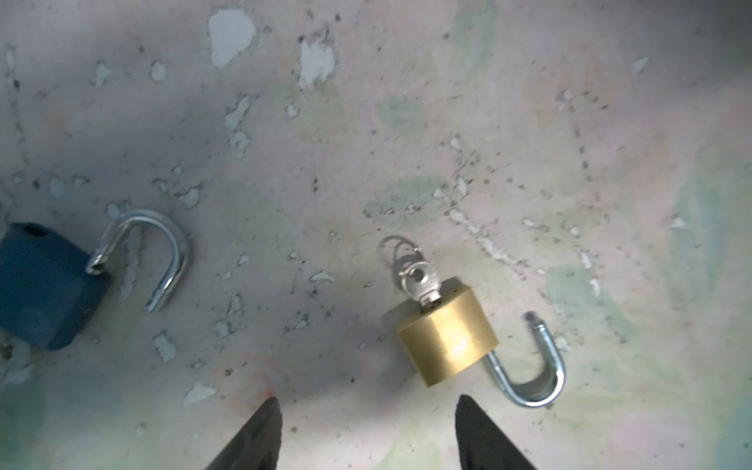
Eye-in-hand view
Holding the blue padlock located at 56,281 in place, would the gripper need a rightward shift to come in line with it? Reply YES or NO. NO
Judging by the image, which way, down or up, should the brass padlock located at 447,335 go to reach the curved steel shackle located at 131,217? up
What direction should the gripper shift laterally to get farther from the curved steel shackle located at 131,217? right
